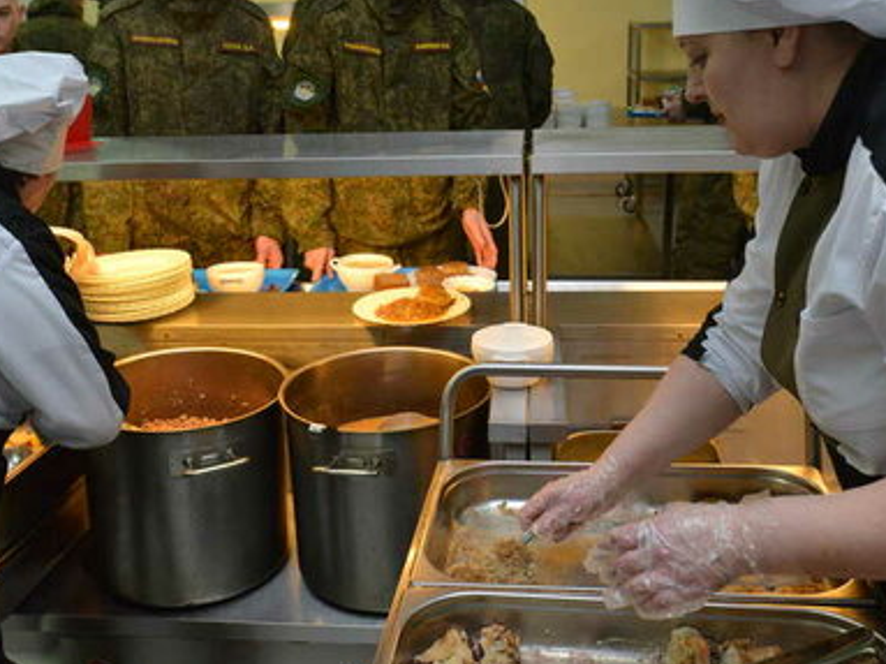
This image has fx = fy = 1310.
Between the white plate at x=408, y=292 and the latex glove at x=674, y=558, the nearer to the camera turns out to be the latex glove.
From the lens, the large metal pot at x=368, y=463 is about 195 centimetres away.
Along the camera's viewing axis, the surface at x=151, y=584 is 207 centimetres out.
